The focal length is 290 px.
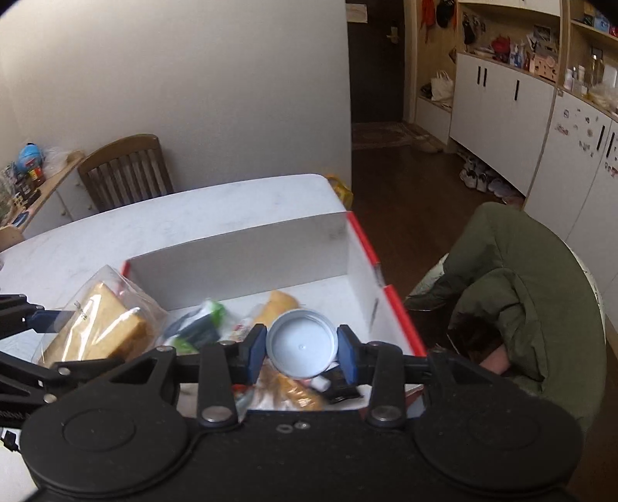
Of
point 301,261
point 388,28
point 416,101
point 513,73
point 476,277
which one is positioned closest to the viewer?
point 301,261

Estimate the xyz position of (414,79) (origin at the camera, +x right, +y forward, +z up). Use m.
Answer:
(1.116, 2.312, 1.862)

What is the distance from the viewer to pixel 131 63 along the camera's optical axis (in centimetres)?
80.8

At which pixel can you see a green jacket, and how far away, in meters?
(514, 270), 0.409 meters

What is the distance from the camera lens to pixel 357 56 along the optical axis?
2.228 meters

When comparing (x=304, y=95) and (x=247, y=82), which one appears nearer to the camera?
(x=247, y=82)

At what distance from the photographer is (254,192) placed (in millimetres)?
578

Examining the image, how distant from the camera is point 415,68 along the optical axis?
2.230 m

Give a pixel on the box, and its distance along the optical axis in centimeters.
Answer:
(240, 247), 33.3 centimeters

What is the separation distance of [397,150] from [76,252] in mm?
2487

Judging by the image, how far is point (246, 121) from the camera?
1133 mm

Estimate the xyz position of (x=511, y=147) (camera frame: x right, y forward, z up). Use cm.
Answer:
(140.1, 145.4, 78.9)

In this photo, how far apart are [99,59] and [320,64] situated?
3.179 feet

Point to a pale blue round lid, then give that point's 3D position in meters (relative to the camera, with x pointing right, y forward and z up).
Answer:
(301, 344), at (-0.001, 0.144, -0.041)

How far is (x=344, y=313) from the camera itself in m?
0.358

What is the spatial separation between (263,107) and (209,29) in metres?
0.437

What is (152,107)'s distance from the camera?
0.978 m

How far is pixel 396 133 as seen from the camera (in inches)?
101.54

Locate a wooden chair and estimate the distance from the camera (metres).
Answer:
(128, 166), 1.100 metres

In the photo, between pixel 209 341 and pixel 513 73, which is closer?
pixel 209 341

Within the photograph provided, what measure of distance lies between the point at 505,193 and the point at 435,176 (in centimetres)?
57.9
